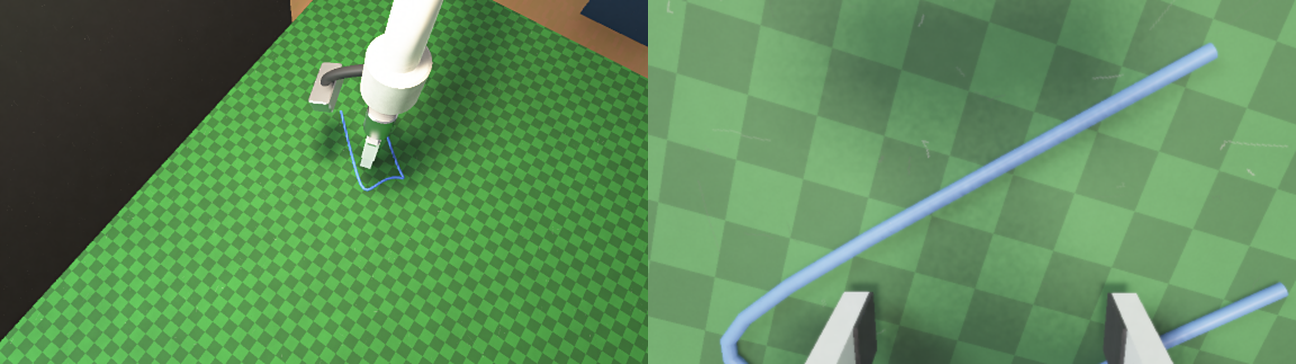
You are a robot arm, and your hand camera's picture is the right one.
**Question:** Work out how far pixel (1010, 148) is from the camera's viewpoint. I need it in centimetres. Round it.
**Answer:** around 14 centimetres

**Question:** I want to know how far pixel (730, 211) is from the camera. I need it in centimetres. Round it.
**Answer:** around 14 centimetres

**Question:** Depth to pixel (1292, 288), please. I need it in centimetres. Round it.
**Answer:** around 15 centimetres

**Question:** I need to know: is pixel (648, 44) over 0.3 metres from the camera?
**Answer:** no

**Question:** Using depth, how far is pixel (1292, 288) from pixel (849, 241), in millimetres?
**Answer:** around 122 millimetres

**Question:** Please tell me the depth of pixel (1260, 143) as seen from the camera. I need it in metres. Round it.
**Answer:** around 0.14 metres

